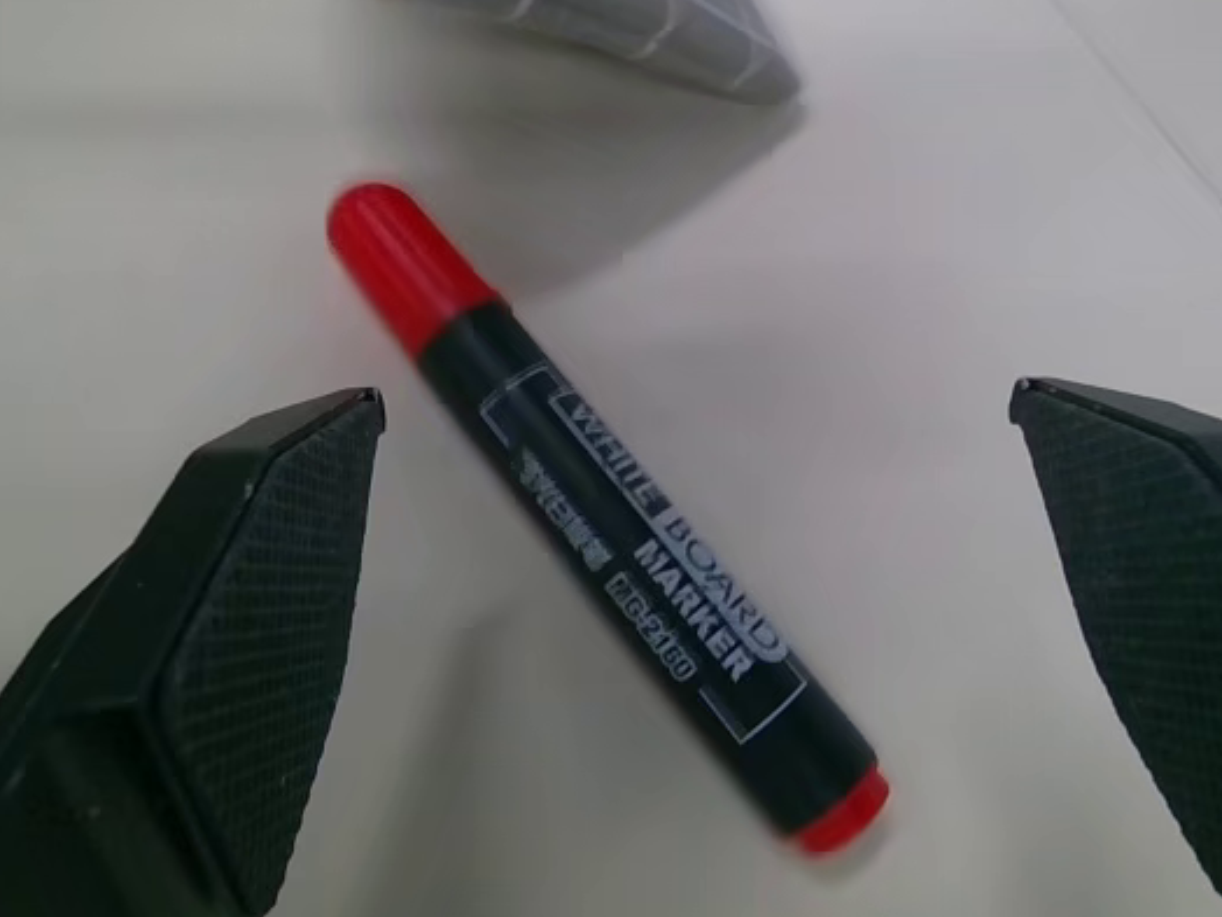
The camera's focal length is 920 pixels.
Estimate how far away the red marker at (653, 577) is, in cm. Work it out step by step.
Real size ≈ 12.3 cm
Endpoints: (343, 192), (860, 834)
Apparent size = √((860 − 343)² + (834 − 192)²) = 824 px
Depth = focal length × real size ÷ apparent size = 920 × 12.3 ÷ 824 = 13.7 cm
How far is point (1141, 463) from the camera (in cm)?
7.8
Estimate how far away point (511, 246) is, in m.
0.16
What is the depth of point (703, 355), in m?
0.16
